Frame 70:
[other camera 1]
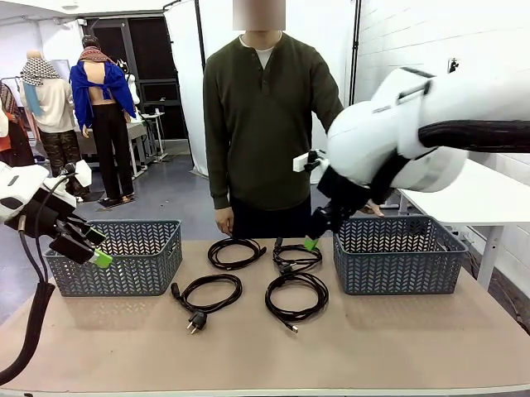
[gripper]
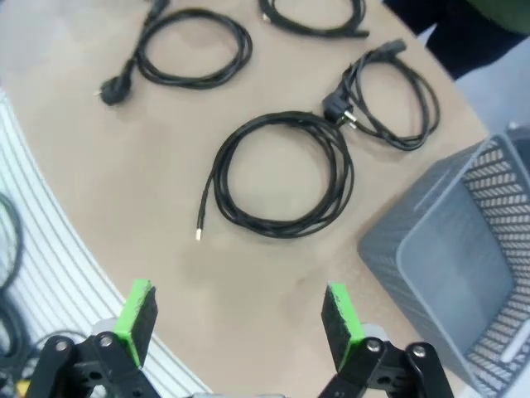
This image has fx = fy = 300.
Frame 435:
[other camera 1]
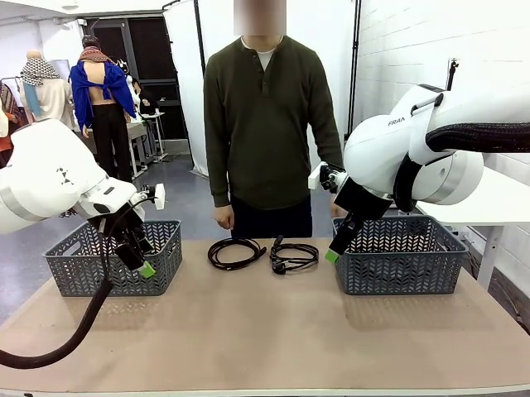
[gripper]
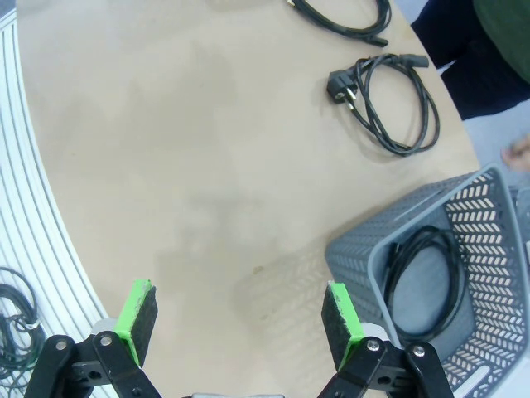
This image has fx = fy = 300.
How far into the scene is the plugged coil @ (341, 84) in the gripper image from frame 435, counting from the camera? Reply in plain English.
The plugged coil @ (341, 84) in the gripper image from frame 435 is at a depth of 0.34 m.

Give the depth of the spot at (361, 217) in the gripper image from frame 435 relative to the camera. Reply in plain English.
The distance from the camera to the spot at (361, 217) in the gripper image from frame 435 is 0.37 m.

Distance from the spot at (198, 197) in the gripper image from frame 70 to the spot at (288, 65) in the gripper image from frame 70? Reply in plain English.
The distance from the spot at (288, 65) in the gripper image from frame 70 to the spot at (198, 197) in the gripper image from frame 70 is 0.22 m.

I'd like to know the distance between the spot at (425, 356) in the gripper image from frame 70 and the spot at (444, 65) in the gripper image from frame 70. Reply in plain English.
Straight-line distance, the spot at (425, 356) in the gripper image from frame 70 to the spot at (444, 65) in the gripper image from frame 70: 0.89 m.

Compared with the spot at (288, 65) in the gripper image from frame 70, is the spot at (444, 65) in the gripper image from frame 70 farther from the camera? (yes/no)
yes

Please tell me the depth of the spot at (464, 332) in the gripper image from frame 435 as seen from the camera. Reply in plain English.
The spot at (464, 332) in the gripper image from frame 435 appears at a camera distance of 0.40 m.

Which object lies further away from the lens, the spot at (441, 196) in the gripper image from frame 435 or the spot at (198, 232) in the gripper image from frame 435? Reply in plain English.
Between the spot at (441, 196) in the gripper image from frame 435 and the spot at (198, 232) in the gripper image from frame 435, the greater distance from the camera belongs to the spot at (198, 232) in the gripper image from frame 435.

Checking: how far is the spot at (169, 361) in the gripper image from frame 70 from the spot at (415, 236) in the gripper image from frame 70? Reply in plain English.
The estimated distance from the spot at (415, 236) in the gripper image from frame 70 to the spot at (169, 361) in the gripper image from frame 70 is 0.47 m.

